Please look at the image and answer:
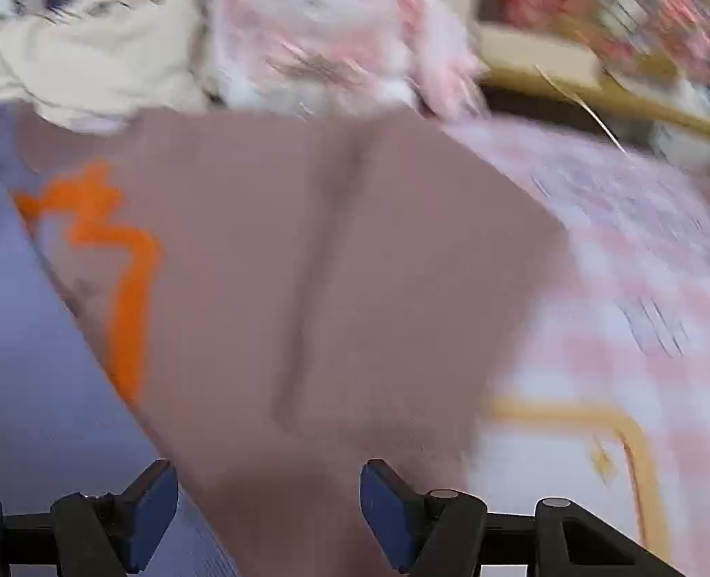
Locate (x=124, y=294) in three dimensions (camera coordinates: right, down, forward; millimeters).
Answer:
(-113, 1, 237)

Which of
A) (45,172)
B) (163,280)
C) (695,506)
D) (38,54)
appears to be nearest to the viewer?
(695,506)

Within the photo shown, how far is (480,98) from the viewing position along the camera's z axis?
417 millimetres

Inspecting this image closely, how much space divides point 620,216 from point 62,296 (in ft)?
1.21

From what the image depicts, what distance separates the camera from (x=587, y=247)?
0.31 metres

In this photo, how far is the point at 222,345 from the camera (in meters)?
0.22

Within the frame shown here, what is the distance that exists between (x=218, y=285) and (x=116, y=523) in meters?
0.17

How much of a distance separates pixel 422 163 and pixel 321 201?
0.206 ft

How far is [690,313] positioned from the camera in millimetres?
274

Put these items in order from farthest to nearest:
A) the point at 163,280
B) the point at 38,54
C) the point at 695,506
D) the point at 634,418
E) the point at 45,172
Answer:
the point at 38,54 > the point at 45,172 > the point at 163,280 > the point at 634,418 > the point at 695,506

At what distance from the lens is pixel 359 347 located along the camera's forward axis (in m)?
0.21

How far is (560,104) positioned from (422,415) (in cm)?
38.7

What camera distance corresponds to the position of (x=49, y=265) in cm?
25.1

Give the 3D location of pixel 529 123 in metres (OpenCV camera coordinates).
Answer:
(0.166, -0.154, 0.445)

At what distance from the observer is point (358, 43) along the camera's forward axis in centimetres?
35.6

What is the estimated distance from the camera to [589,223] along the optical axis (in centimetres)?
32.9

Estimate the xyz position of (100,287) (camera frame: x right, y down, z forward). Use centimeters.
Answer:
(-12.8, -0.3, 24.0)

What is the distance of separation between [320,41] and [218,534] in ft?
1.10

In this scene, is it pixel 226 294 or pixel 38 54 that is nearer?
pixel 226 294

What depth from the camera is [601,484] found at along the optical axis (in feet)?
0.62

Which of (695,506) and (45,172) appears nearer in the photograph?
(695,506)

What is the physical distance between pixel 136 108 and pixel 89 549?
42.8 cm

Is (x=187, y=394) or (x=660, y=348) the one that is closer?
(x=187, y=394)
